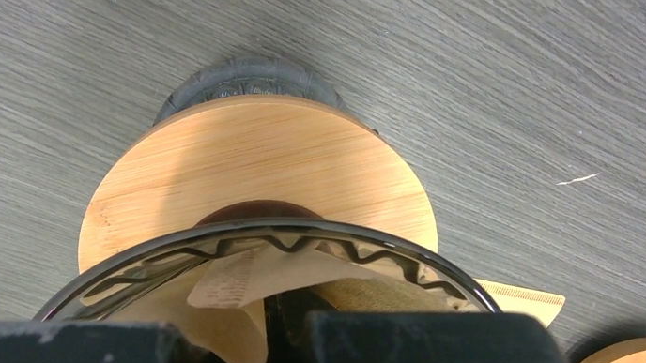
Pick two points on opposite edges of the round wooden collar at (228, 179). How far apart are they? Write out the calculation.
Physical size ≈ 9.2 cm
Endpoints: (97, 187), (410, 169)
Apparent size = √((410 - 97)² + (187 - 169)²) = 314 px
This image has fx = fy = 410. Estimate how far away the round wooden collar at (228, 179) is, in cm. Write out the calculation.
Depth = focal length × physical size / apparent size = 410 × 9.2 / 314 = 12.0 cm
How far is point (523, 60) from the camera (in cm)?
21.5
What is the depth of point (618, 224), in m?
0.267
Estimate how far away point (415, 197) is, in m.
0.125
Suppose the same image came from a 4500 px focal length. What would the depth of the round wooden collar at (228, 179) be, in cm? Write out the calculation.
Depth = focal length × physical size / apparent size = 4500 × 9.2 / 314 = 131.8 cm
